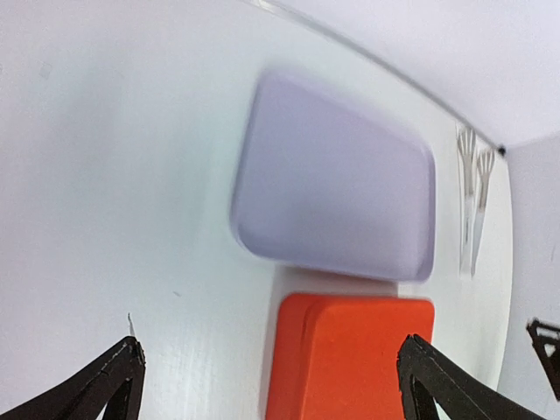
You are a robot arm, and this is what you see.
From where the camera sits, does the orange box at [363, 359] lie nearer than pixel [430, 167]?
yes
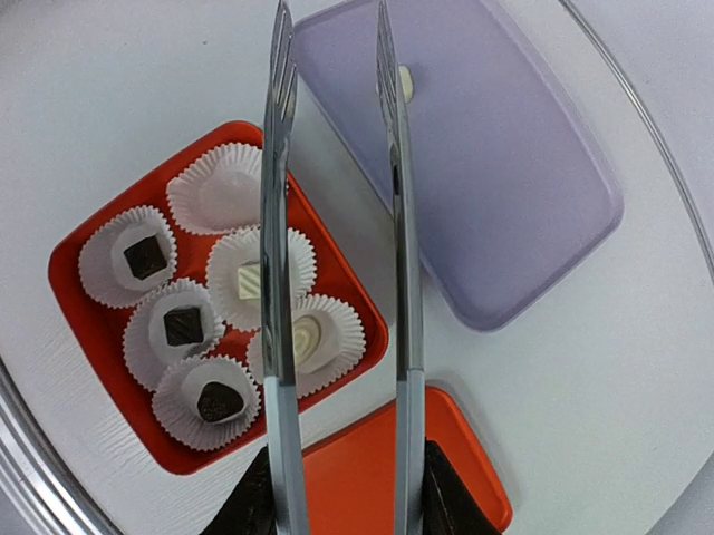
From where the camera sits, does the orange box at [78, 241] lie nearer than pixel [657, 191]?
yes
